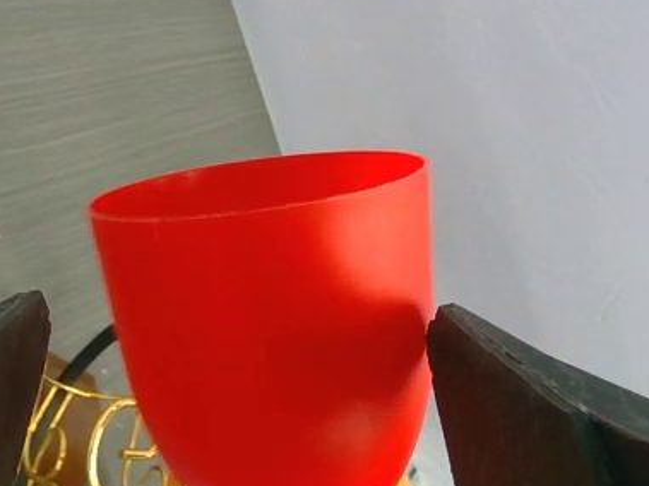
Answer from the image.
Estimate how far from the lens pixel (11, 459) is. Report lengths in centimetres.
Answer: roughly 12 cm
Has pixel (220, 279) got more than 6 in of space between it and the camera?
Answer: no
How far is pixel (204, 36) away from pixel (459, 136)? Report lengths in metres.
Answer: roughly 0.33 m
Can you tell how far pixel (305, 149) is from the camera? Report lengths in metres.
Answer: roughly 0.92 m
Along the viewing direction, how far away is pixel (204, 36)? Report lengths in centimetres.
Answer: roughly 79 cm
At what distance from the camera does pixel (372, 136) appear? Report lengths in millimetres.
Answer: roughly 867 mm
